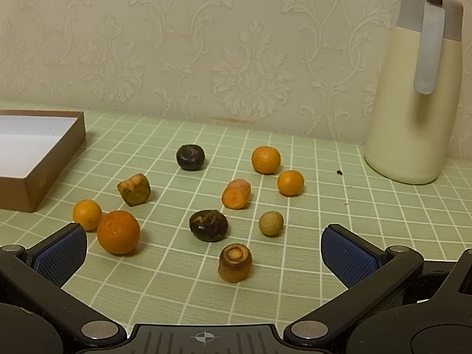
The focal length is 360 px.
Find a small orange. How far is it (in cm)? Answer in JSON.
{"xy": [118, 229], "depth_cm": 32.6}
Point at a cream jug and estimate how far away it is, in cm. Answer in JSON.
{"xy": [421, 72], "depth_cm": 37.0}
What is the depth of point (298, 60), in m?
0.584
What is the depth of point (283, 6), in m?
0.553
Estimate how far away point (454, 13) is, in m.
0.372
